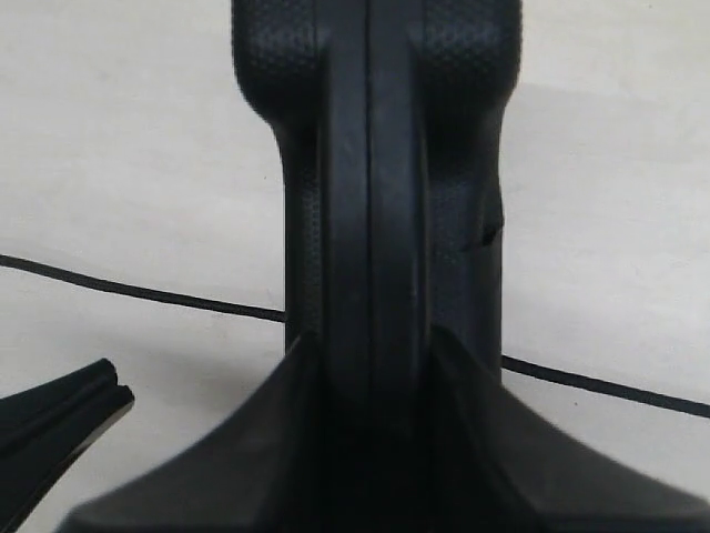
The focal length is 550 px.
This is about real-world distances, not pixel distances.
Input: Judging from the image, how far is pixel (x=567, y=345) from pixel (x=259, y=88)? Roughly is fine.
Output: About 24 cm
Input: Farther one, pixel (x=705, y=432) or pixel (x=356, y=454)?
Output: Pixel (x=705, y=432)
Input: Pixel (x=374, y=191) is how far from pixel (x=356, y=454)? Roughly is fine.
Output: About 5 cm
Input: Check: pixel (x=567, y=345) nearer than 20 cm to camera? True or false?
Output: False
Input: Which is at less depth: pixel (x=624, y=198) or pixel (x=374, y=191)?
Output: Pixel (x=374, y=191)
Input: Say the depth of pixel (x=259, y=88). Roughly is fine.
Output: About 11 cm
Input: what depth is pixel (x=647, y=93) at
Roughly is fine.
Output: About 30 cm
